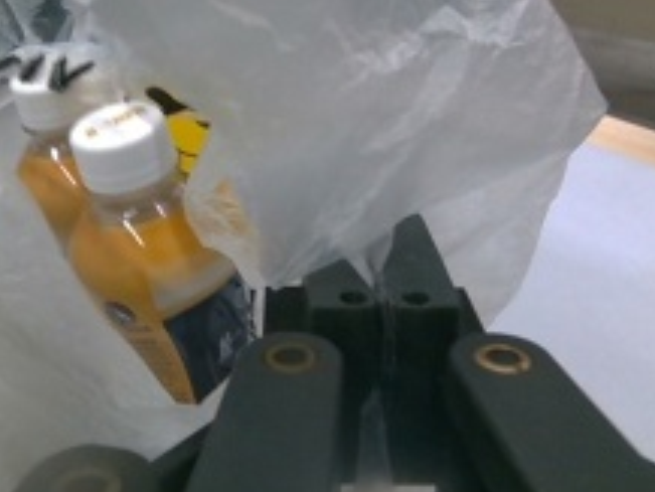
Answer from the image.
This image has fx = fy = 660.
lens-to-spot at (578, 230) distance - 38.3cm.
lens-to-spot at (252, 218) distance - 10.2cm.
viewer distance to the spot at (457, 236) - 11.9cm.
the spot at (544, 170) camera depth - 12.2cm.
